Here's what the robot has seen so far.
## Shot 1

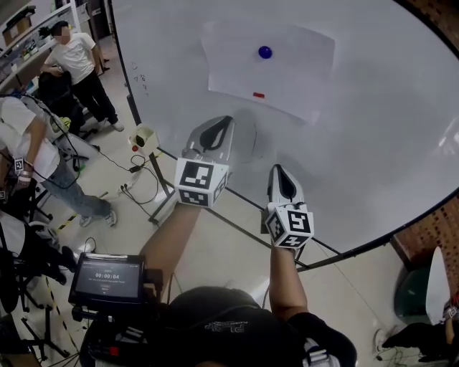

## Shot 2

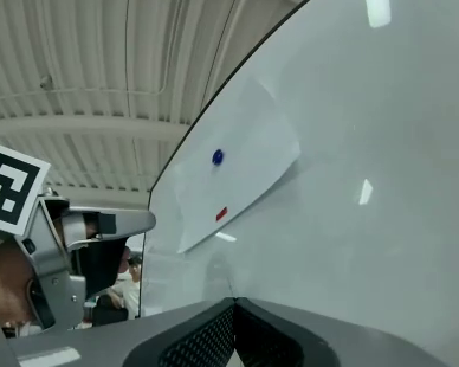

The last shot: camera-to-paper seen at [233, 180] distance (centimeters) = 27.4
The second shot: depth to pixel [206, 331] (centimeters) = 6.6
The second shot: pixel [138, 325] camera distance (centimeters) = 5.9
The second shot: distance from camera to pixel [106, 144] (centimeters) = 201.2
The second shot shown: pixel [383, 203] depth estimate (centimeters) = 10.6
